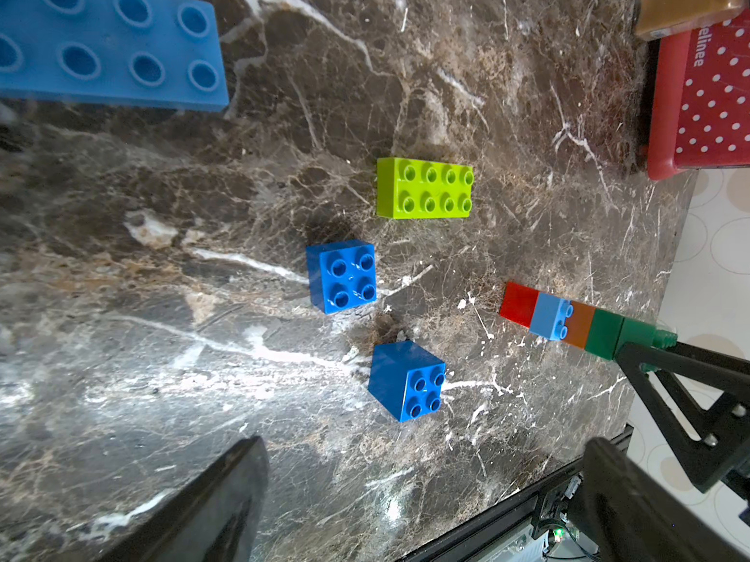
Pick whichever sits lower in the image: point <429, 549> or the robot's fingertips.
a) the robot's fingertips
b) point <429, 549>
b
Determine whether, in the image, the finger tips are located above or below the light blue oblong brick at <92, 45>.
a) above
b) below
b
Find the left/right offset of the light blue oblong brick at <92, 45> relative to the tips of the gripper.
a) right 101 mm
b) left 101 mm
b
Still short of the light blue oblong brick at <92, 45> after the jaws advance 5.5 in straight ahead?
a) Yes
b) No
b
